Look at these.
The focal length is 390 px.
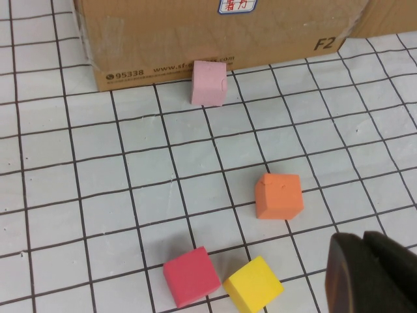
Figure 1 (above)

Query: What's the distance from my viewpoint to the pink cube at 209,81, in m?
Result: 0.422 m
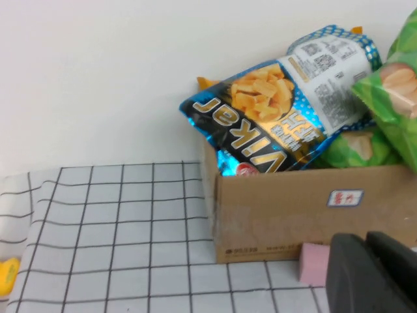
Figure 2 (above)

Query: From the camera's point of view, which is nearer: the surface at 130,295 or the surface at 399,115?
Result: the surface at 399,115
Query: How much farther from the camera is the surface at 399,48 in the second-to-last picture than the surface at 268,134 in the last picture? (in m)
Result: 0.081 m
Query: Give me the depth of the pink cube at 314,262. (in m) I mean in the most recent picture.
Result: 0.465 m
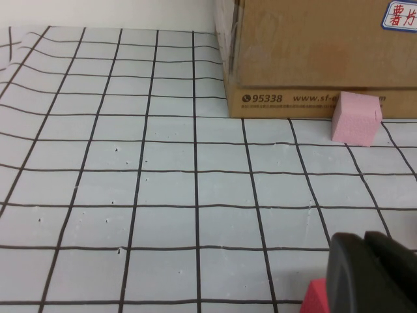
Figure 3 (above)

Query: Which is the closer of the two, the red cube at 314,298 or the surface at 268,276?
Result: the red cube at 314,298
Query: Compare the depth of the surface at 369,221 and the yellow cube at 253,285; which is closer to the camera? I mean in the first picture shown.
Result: the yellow cube at 253,285
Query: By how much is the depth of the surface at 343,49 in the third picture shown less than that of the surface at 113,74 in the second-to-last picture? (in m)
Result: 0.200 m
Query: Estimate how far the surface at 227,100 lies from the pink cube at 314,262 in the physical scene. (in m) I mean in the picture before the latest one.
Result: 0.215 m
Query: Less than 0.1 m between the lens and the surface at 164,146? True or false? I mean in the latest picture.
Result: false
